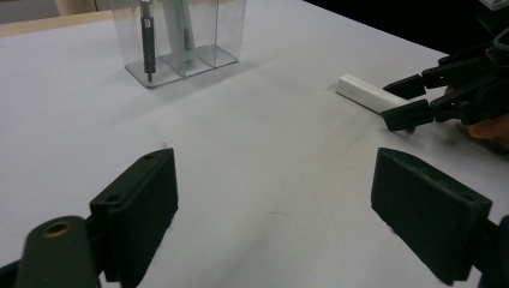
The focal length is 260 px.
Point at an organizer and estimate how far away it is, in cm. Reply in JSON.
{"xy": [179, 35], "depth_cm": 25.1}
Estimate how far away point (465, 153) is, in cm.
26.5
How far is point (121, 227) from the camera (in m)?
0.06
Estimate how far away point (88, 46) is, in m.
0.32
